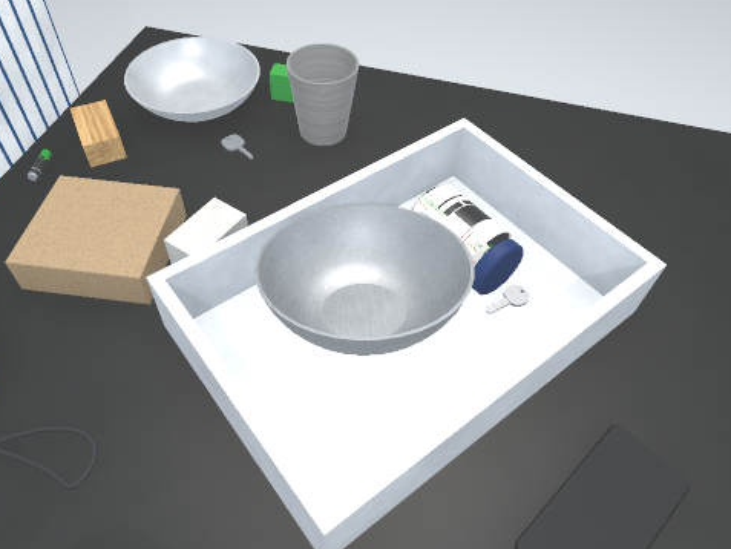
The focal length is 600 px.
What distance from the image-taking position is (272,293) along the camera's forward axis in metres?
0.502

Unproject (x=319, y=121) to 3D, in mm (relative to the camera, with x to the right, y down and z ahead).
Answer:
(-55, -181, 707)

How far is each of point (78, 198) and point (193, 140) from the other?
176 millimetres

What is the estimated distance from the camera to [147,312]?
1.897 feet

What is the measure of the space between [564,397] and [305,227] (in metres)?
0.279

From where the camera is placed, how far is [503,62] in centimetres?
214.7

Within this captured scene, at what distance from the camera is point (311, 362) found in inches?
21.66

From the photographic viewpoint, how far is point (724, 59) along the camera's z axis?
7.293 feet

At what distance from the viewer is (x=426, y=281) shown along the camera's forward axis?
546mm

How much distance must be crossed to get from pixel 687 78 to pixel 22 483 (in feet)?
7.654

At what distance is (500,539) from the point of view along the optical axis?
18.44 inches

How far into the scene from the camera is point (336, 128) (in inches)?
28.42

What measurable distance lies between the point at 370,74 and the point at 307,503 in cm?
61.9

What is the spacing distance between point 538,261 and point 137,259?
1.328ft

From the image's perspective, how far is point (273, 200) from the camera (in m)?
0.680

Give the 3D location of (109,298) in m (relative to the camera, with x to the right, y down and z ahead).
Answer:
(-0.250, 0.023, 0.582)

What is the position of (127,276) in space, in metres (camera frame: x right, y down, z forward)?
(-0.220, 0.002, 0.550)
